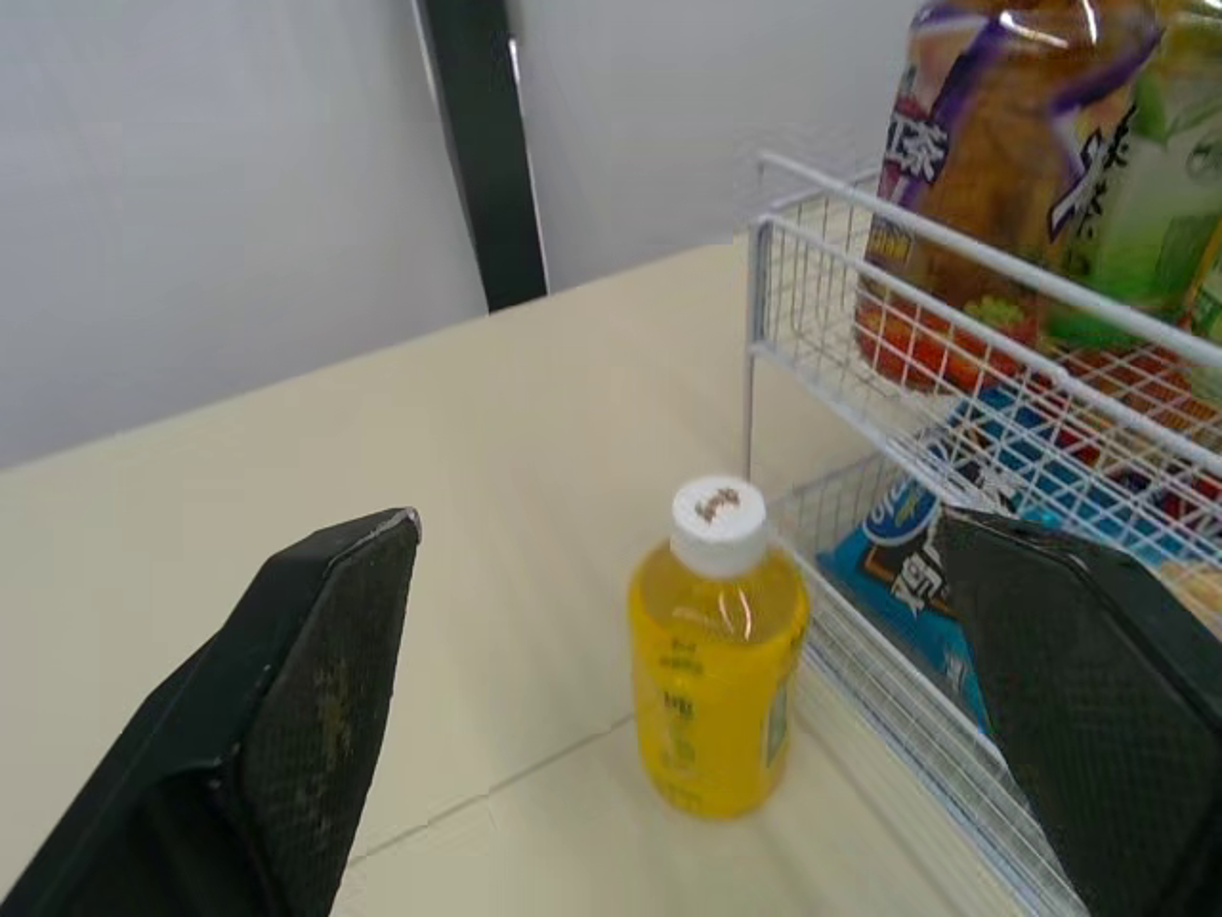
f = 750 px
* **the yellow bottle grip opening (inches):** 2.2
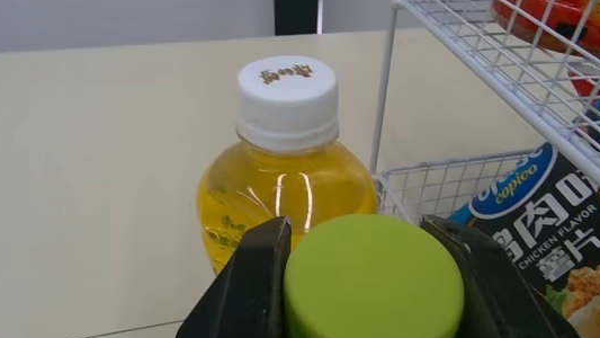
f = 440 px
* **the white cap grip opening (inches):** 1.1
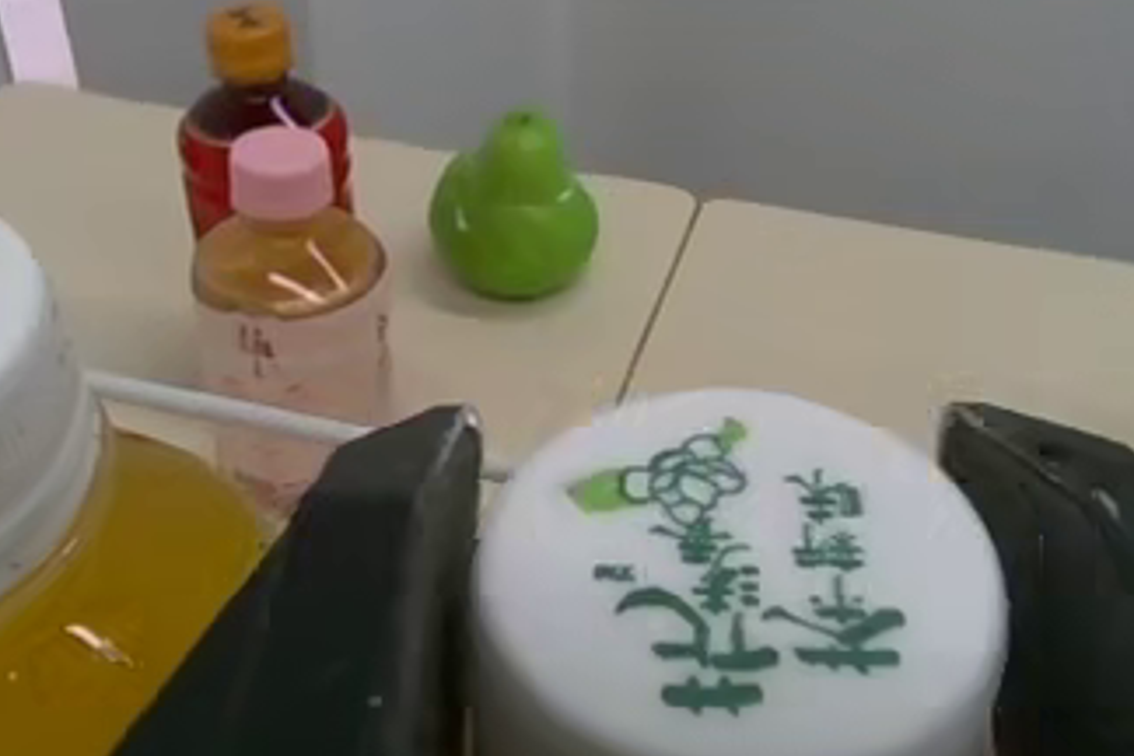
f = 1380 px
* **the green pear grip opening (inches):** 2.7
